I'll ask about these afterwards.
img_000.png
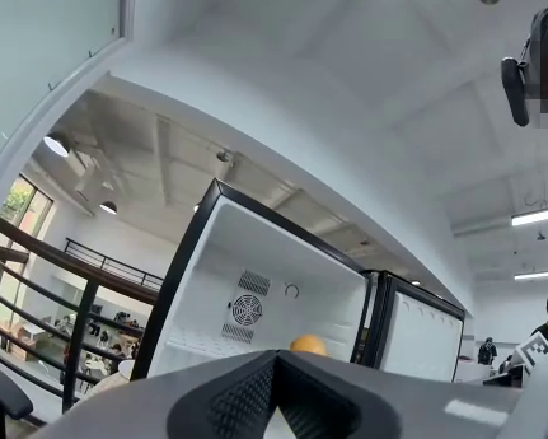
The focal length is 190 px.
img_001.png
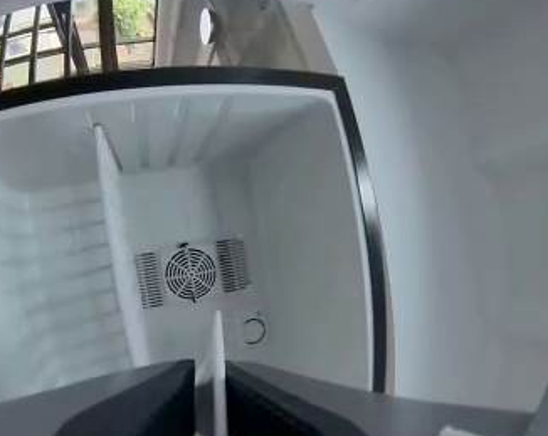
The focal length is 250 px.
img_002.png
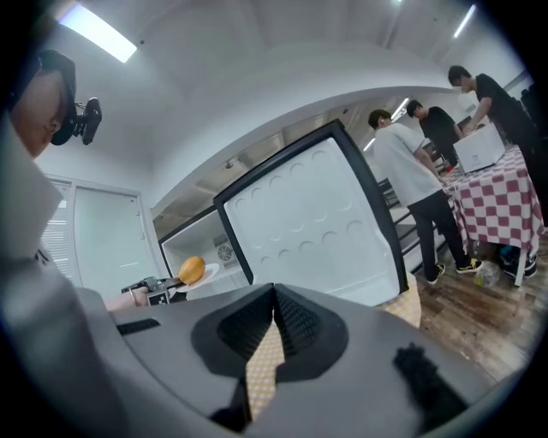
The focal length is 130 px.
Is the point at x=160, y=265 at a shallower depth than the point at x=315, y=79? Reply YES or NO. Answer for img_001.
NO.

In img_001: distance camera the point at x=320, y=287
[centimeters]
30.9cm.

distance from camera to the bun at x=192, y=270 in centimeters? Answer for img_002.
30.2cm.

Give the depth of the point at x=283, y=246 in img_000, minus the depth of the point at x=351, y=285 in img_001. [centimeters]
10.1cm.

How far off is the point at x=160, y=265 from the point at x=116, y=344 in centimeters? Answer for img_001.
14.1cm.

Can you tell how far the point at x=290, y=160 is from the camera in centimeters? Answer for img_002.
28.7cm.

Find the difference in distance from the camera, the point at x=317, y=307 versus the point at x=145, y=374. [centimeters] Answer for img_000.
32.6cm.

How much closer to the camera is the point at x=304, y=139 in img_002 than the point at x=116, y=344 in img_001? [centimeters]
4.0cm.

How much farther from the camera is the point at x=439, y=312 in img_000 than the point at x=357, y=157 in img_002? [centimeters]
15.4cm.

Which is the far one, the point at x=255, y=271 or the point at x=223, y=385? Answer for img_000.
The point at x=255, y=271.

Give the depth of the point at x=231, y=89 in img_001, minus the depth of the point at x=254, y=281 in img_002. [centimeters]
-11.8cm.

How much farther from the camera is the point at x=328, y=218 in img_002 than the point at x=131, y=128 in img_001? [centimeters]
5.3cm.

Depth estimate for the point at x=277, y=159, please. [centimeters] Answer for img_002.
29.0cm.

